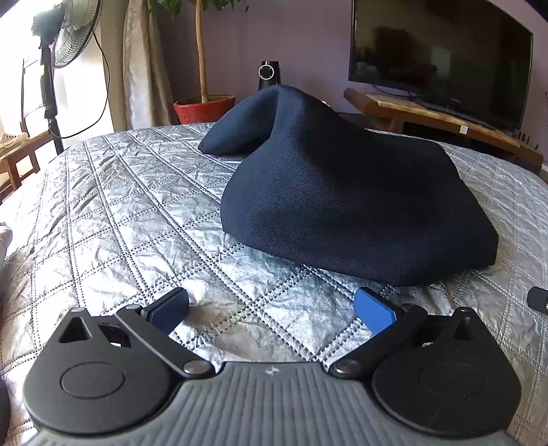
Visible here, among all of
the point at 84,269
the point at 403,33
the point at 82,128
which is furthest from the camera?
the point at 82,128

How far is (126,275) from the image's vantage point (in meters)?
0.159

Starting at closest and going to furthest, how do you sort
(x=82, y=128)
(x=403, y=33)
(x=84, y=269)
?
(x=84, y=269), (x=403, y=33), (x=82, y=128)

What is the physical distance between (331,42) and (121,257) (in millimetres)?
1220

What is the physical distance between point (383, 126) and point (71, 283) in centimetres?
97.0

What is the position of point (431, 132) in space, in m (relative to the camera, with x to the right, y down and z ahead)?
(0.591, -0.358, 0.753)

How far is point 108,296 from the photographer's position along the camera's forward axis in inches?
5.61

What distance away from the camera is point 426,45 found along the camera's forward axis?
2.040 ft

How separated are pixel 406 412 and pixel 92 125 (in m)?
1.318

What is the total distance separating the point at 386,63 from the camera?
706 mm

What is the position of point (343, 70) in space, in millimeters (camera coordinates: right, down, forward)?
(333, -749, 987)

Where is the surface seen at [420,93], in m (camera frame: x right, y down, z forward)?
(0.571, -0.527, 0.750)

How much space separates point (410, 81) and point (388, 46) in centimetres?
15.8

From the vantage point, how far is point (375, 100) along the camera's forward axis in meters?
0.732

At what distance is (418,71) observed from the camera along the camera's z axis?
0.696 metres

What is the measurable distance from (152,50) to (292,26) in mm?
630

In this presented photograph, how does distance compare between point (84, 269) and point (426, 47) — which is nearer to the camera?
point (84, 269)

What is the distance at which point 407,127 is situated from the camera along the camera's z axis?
0.774m

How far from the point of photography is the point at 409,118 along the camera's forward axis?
0.712m

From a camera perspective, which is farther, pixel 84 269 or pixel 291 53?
pixel 291 53

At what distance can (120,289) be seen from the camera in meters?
0.149

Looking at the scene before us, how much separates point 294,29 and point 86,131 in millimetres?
1091

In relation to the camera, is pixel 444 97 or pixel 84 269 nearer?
pixel 84 269
